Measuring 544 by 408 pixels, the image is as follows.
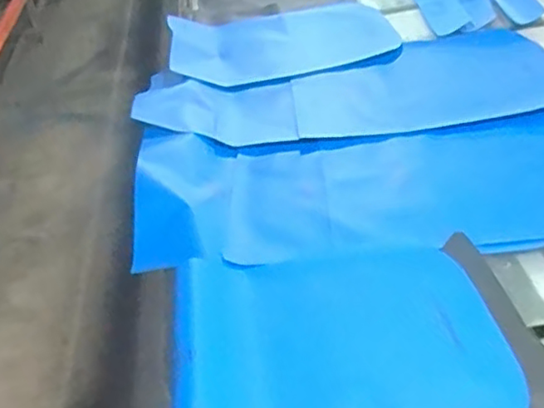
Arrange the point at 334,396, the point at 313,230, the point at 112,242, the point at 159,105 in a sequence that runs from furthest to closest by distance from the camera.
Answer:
the point at 112,242
the point at 159,105
the point at 313,230
the point at 334,396

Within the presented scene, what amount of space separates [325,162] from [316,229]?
216mm

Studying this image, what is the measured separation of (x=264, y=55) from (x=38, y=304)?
1.262 meters

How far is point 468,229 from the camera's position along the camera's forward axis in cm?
103.0

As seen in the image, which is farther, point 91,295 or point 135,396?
point 91,295

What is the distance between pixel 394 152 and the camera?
1.248 meters

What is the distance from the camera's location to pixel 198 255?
1045 millimetres

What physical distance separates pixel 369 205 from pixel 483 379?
0.397 meters

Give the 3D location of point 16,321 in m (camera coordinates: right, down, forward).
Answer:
(-0.905, 0.417, 2.215)

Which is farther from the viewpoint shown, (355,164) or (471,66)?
(471,66)

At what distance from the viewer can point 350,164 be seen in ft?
4.048

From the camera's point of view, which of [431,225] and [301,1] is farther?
[301,1]

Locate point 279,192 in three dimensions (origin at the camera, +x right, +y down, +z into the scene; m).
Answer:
(0.014, -0.022, 1.192)

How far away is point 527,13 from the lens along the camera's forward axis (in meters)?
1.665

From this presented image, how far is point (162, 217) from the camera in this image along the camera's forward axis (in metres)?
1.130

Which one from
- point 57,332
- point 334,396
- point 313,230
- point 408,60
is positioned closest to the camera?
point 334,396

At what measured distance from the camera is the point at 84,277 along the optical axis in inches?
92.14

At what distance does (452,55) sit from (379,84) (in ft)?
0.698

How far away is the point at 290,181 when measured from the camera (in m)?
1.218

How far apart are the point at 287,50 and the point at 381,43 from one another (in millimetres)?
256

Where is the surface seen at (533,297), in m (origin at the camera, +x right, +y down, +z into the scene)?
(0.389, 0.138, 0.922)

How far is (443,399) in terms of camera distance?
2.635 feet

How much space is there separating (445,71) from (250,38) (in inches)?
23.09
